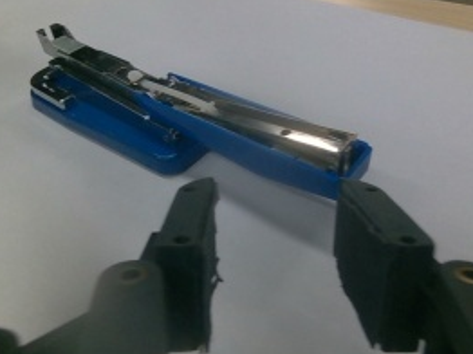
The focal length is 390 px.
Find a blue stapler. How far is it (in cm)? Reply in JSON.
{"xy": [161, 118], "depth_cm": 19.1}
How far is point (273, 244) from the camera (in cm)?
16.1
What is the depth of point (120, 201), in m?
0.186
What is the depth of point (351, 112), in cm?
22.0
